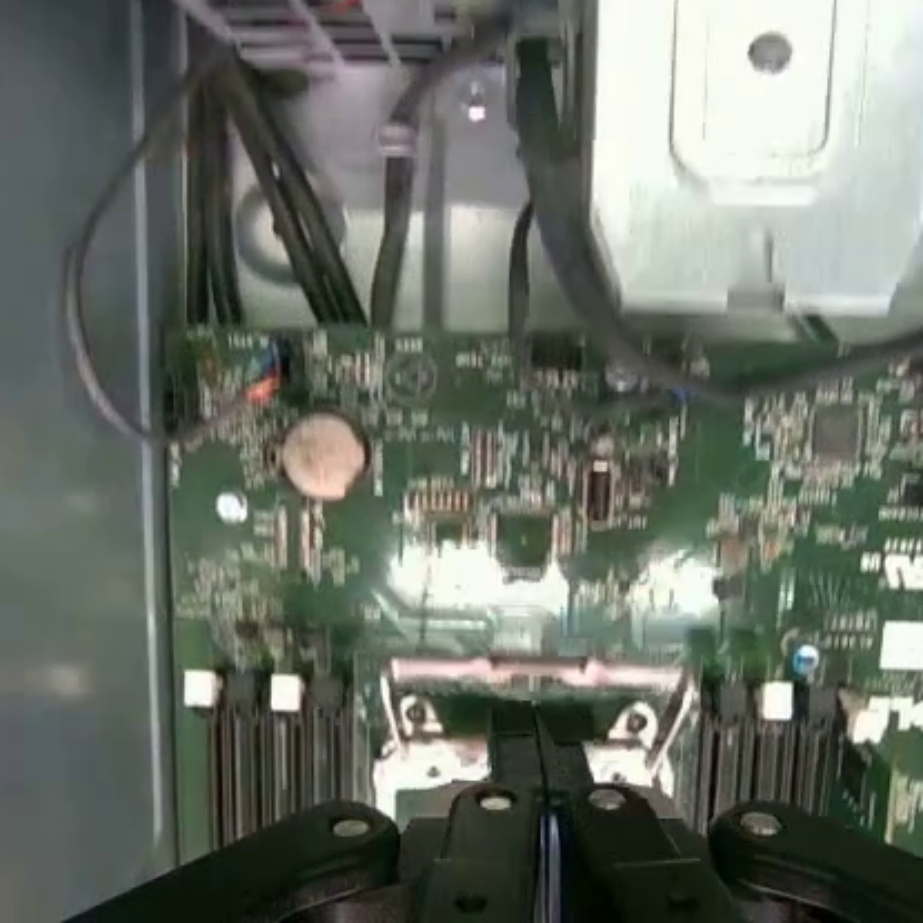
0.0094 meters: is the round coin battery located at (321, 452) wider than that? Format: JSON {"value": true}
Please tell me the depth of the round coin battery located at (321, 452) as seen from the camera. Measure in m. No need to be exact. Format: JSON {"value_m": 0.21}
